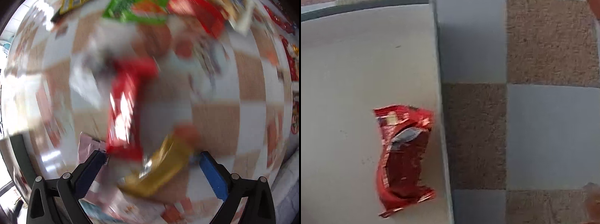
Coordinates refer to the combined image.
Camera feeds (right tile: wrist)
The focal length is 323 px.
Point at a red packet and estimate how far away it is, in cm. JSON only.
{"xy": [402, 160], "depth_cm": 16.5}
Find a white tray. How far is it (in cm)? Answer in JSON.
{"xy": [310, 44], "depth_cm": 18.5}
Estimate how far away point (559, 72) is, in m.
0.203
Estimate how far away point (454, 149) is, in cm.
19.7
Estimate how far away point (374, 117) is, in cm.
18.9
